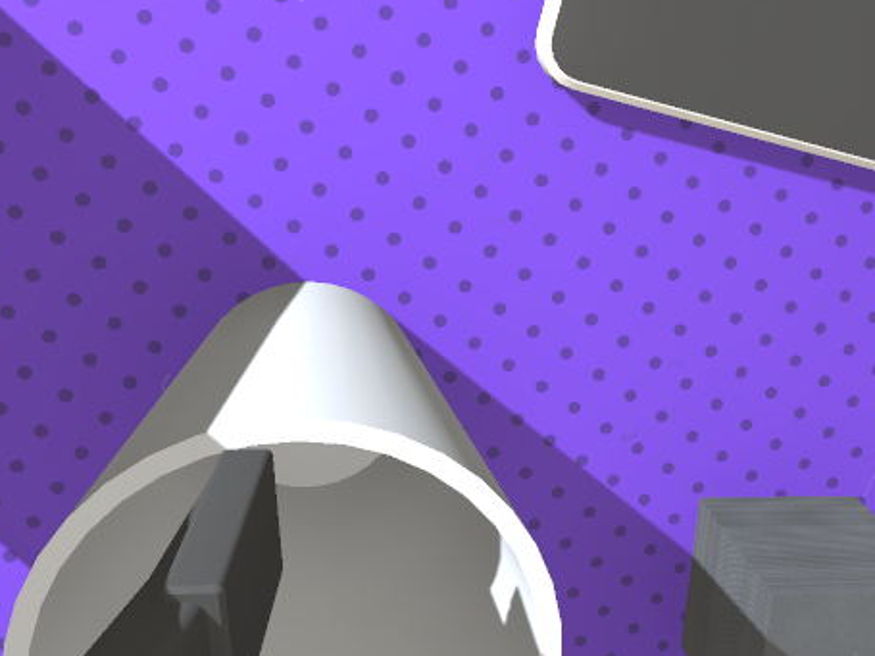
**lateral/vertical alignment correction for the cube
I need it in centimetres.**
5.4 right, then 7.1 down

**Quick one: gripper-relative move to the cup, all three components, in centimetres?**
4.3 left, then 5.9 down, then 8.6 forward

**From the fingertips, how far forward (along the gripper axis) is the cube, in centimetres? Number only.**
7.3

